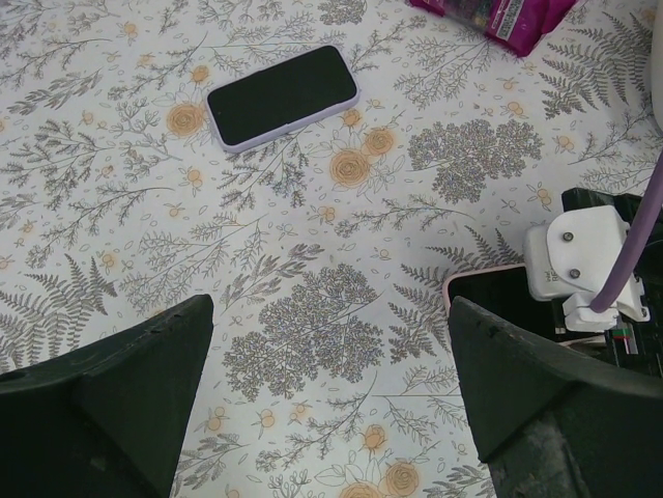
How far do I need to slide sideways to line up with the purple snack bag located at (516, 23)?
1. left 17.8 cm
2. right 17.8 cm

2.

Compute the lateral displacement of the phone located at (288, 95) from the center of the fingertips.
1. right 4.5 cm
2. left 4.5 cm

2.

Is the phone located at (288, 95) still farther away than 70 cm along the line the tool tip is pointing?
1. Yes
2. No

2.

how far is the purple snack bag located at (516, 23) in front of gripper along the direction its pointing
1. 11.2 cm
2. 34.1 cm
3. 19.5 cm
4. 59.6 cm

2.

